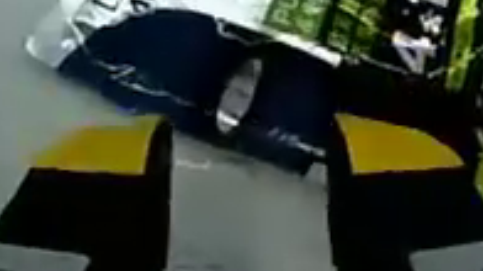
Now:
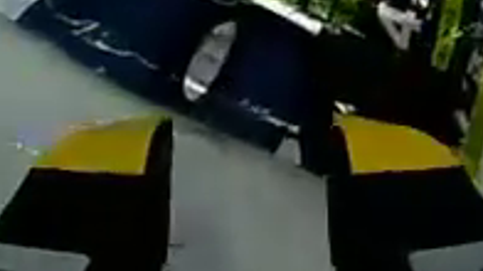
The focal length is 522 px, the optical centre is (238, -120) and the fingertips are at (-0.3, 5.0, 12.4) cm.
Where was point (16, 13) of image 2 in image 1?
[56, 61]
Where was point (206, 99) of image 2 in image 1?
[238, 130]
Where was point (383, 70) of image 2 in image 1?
[399, 92]
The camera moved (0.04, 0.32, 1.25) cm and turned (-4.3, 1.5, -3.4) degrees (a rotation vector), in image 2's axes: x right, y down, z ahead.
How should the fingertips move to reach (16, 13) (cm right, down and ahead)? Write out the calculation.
Same point in image 1: (56, 61)
Lens distortion: too large to triangulate
Depth by eye ~ 14.2 cm
Right of the camera ~ -6.7 cm
Down from the camera ~ 4.0 cm
From the fingertips = (right, down, depth) - fingertips = (-6.7, 4.0, 14.2) - (-0.3, 5.0, 12.4) = (-6.4, -1.0, 1.8) cm
Between the fingers? no
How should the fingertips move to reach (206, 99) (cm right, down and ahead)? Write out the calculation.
Same point in image 1: (238, 130)
Lens distortion: too large to triangulate
Depth by eye ~ 13.5 cm
Right of the camera ~ -0.9 cm
Down from the camera ~ 6.0 cm
From the fingertips = (right, down, depth) - fingertips = (-0.9, 6.0, 13.5) - (-0.3, 5.0, 12.4) = (-0.6, 1.0, 1.1) cm
Between the fingers? maybe
